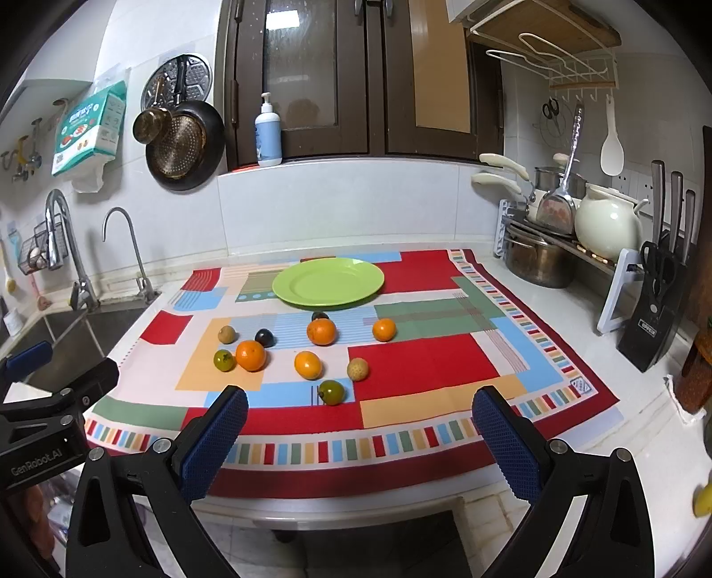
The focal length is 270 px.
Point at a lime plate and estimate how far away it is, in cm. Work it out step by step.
Location: (329, 282)
Edges: (272, 287), (383, 277)
Apparent span = √((383 - 272)² + (287 - 277)²) = 111 px
True span ≈ 21.4 cm
Depth = focal length · true span / apparent span = 270 · 21.4 / 111 = 52.1 cm
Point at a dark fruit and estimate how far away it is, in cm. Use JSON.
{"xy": [263, 336], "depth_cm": 36.2}
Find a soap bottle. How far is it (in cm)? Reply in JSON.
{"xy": [268, 131], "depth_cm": 49.4}
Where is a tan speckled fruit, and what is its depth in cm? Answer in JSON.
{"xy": [357, 370], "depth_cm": 30.5}
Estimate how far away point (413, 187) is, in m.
0.60
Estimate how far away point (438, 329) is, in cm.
40.1
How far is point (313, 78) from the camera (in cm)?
49.8
